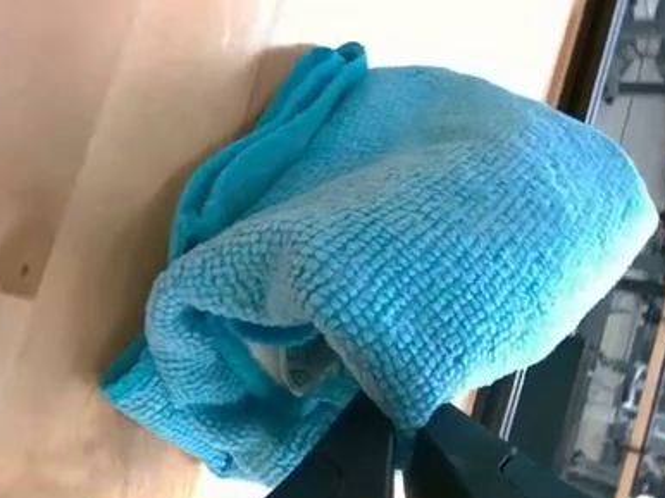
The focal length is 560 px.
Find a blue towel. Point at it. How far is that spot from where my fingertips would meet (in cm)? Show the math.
Where the fingertips would meet: pixel (411, 405), depth ≈ 10.9 cm
Blue towel: pixel (410, 231), depth ≈ 9.1 cm
Forward = object depth − fingertip depth = 9.1 − 10.9 = -1.8 cm
Right of the fingertips ≈ -0.2 cm
Down from the fingertips ≈ -3.1 cm
Distance = √(forward² + right² + down²) = √((-1.8)² + (-0.2)² + (-3.1)²) = 3.6 cm
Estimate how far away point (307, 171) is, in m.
0.127
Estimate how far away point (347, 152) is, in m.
0.127
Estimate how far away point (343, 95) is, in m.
0.141
